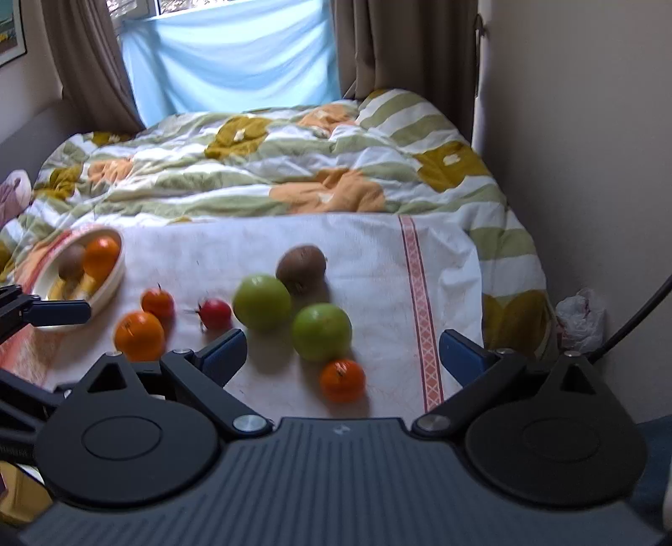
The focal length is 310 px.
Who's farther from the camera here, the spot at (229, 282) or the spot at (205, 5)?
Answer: the spot at (205, 5)
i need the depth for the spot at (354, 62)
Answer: 1.100 m
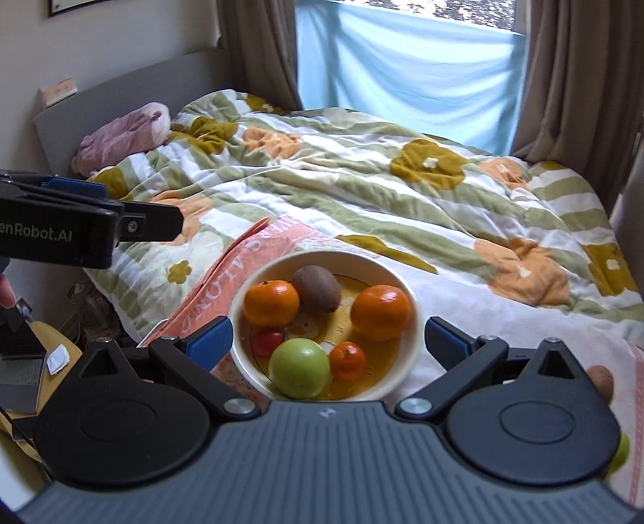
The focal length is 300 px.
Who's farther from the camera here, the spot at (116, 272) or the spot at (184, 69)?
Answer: the spot at (184, 69)
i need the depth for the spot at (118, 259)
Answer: 0.682 m
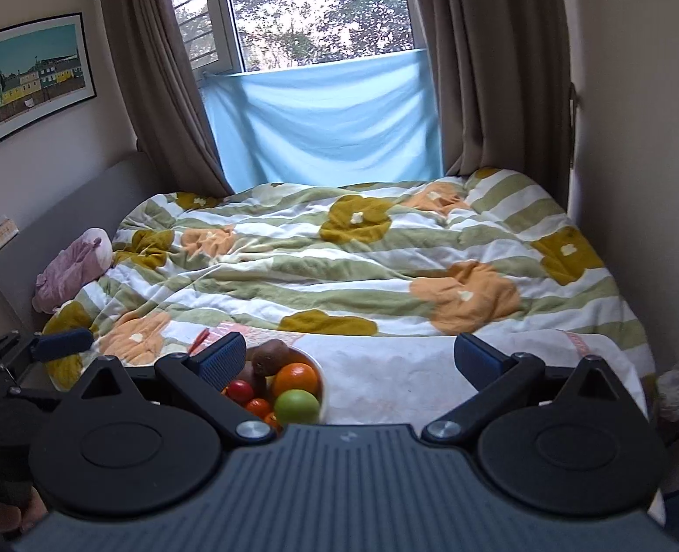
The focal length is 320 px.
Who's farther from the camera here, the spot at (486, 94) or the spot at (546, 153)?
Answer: the spot at (546, 153)
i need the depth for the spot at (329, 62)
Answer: 1.290 m
